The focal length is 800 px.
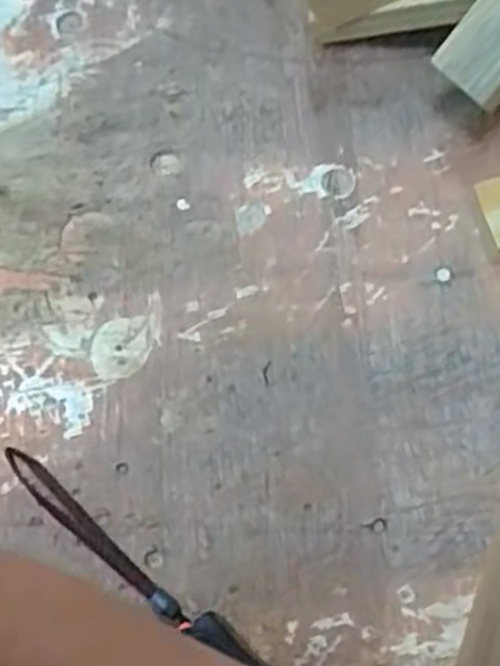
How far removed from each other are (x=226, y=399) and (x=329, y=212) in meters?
0.126

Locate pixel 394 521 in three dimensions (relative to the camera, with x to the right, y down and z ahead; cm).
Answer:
(7.5, 9.8, 40.8)

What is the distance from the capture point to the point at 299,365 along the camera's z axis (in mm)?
440

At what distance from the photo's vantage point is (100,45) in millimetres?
518

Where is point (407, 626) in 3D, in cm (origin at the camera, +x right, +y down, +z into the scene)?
(7.9, 14.8, 39.2)

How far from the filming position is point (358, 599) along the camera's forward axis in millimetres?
398

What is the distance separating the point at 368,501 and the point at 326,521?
0.080 ft

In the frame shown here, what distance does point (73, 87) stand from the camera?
507 millimetres

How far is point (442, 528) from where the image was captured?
40.4 cm

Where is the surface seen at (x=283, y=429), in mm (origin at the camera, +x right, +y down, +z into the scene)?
(18, 52, 430)

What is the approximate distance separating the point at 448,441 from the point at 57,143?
0.289 metres

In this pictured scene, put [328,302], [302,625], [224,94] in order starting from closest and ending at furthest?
[302,625] → [328,302] → [224,94]

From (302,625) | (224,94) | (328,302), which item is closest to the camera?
(302,625)

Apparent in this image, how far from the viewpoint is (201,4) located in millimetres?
521

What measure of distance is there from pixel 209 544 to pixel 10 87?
30.8 cm

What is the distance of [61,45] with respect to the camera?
0.522 metres

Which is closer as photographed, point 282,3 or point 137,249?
point 137,249

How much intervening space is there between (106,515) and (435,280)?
22.2cm

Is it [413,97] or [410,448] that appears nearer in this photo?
[410,448]

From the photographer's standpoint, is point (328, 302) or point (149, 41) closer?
point (328, 302)

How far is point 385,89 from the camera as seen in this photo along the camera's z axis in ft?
1.613

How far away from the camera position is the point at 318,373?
43.8 cm

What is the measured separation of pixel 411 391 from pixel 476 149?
0.154 meters
